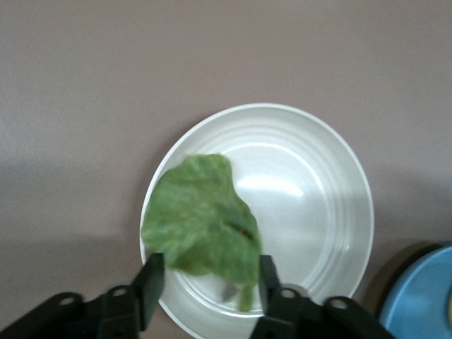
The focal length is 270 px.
Find which of the crinkled green lettuce at (x=200, y=225) and the beige-pink plate at (x=318, y=205) is closer to the robot's fingertips. The crinkled green lettuce.
